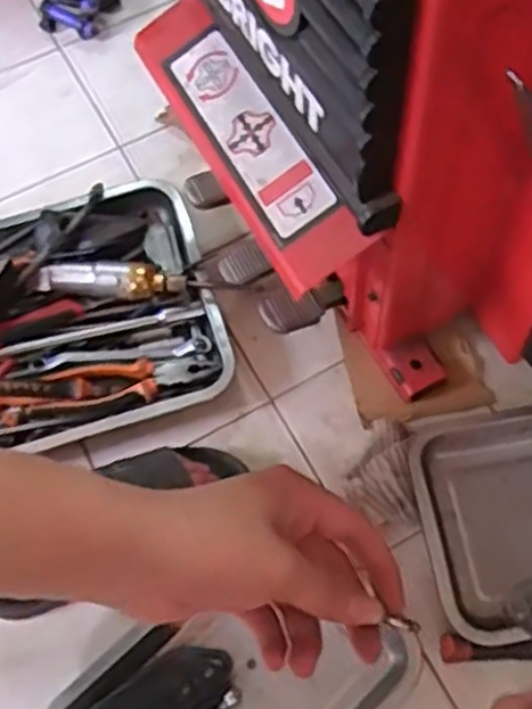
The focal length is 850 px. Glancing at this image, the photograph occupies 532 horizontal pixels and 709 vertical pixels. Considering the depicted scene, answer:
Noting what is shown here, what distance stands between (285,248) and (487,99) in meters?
0.216

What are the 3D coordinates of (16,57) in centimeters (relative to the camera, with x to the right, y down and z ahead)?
(-34.7, -41.6, 117.1)

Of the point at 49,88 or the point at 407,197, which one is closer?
the point at 407,197

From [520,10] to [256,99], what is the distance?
0.310 meters

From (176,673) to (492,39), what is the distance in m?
0.619

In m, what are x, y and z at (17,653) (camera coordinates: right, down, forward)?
(-0.238, 0.287, 0.837)

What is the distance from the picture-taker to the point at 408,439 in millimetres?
868

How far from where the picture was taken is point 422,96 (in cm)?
56.2

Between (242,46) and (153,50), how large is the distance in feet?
0.394

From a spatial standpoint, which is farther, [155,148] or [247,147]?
[155,148]

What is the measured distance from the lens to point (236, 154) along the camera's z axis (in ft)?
2.519

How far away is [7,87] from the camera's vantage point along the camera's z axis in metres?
1.149

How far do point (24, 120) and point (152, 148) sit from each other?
0.613 feet

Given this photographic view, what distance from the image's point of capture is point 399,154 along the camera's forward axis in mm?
614

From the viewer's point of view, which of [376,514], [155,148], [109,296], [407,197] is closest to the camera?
[407,197]

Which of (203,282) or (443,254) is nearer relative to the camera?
(443,254)

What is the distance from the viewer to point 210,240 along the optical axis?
1.031 meters

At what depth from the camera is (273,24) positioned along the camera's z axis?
64.4 cm

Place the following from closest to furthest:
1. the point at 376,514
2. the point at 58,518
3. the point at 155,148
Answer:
the point at 58,518
the point at 376,514
the point at 155,148

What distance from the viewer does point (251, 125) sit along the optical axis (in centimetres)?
77.3

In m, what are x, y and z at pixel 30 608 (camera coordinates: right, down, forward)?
(-0.230, 0.247, 0.847)

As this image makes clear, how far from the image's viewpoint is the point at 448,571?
2.757 ft
